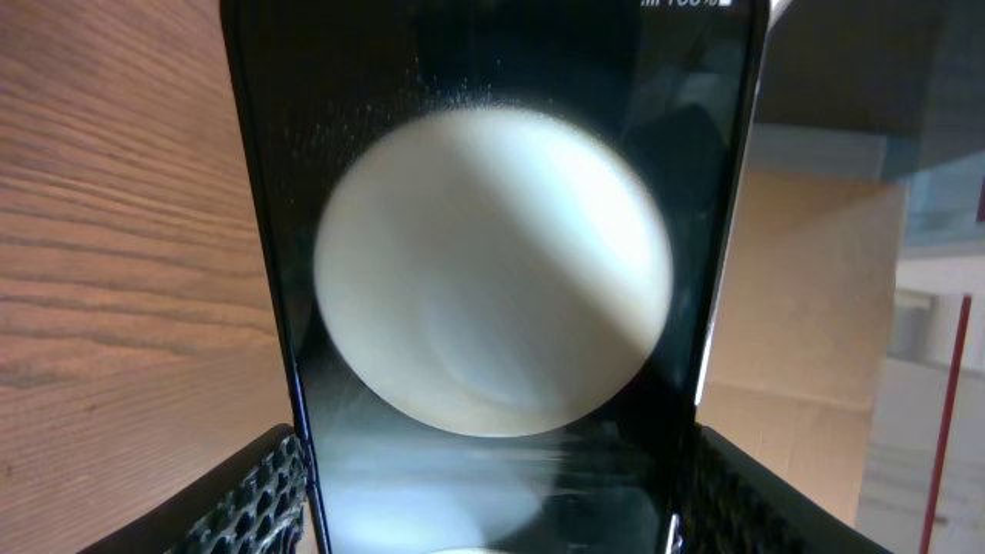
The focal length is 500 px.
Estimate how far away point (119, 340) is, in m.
0.253
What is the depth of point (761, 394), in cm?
90.7
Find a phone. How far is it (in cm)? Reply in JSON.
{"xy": [634, 68], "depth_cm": 6.9}
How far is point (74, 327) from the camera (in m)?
0.229
